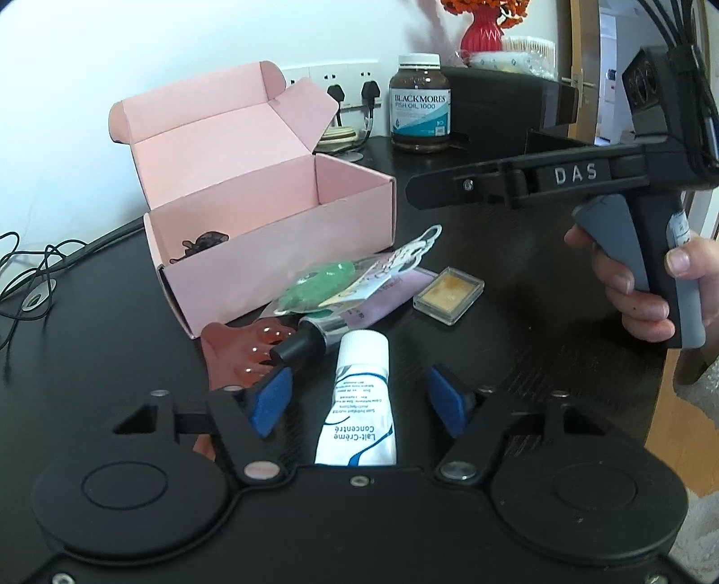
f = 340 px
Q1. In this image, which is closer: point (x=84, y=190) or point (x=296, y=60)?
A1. point (x=84, y=190)

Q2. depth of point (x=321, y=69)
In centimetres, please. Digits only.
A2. 48.6

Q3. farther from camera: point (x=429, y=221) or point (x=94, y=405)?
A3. point (x=429, y=221)

